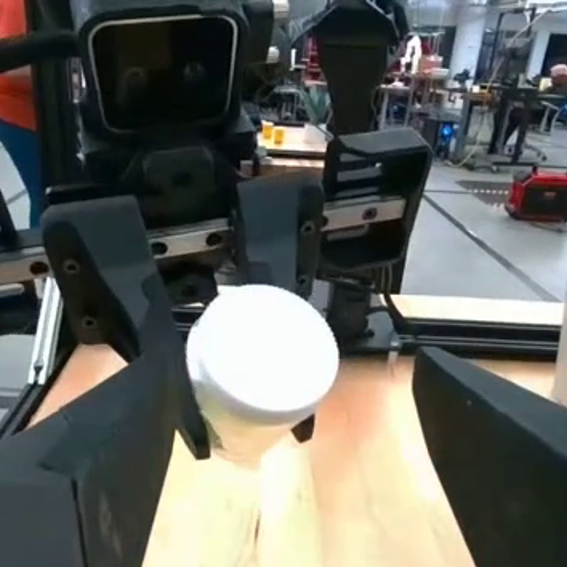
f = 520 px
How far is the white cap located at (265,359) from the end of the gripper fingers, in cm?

2.1 cm.

